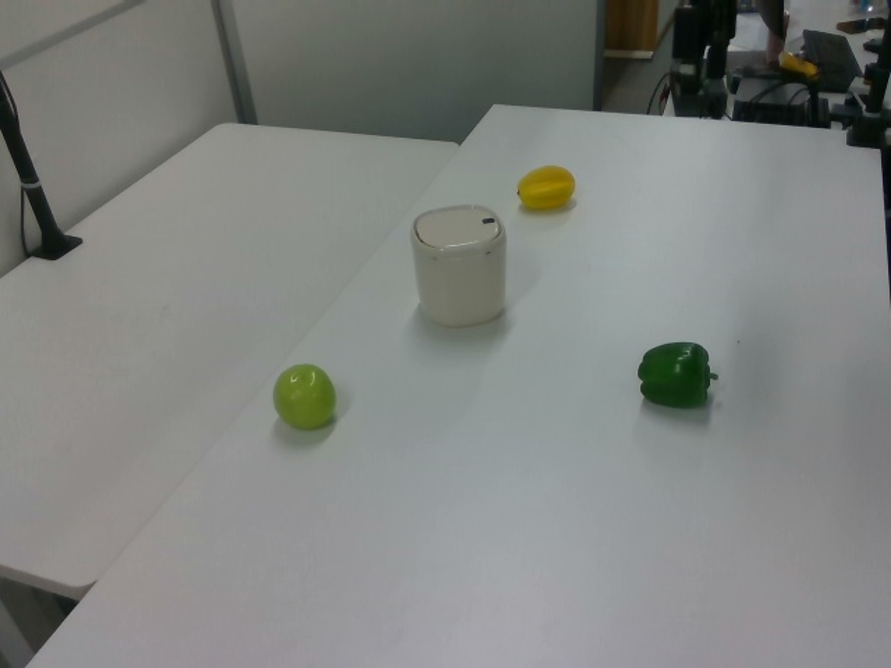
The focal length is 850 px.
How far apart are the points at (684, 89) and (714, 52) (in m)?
0.094
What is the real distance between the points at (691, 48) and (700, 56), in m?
0.029
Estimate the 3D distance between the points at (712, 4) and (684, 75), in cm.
8.4
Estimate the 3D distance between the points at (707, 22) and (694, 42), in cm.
4.5
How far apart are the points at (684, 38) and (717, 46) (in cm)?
11.4
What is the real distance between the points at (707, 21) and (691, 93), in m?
0.083
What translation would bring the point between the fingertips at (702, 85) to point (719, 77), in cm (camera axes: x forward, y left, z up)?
2.3, -2.8, 1.7
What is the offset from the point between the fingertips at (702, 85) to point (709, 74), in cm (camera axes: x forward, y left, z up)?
2.9, -1.8, 2.3
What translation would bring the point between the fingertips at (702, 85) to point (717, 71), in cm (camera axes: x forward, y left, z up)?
2.1, -2.6, 2.4
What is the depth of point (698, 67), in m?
1.010
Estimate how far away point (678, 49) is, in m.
0.994
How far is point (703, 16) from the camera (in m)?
0.988
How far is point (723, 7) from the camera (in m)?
1.014
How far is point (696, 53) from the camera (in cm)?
100.0
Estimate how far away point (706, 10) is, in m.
0.988
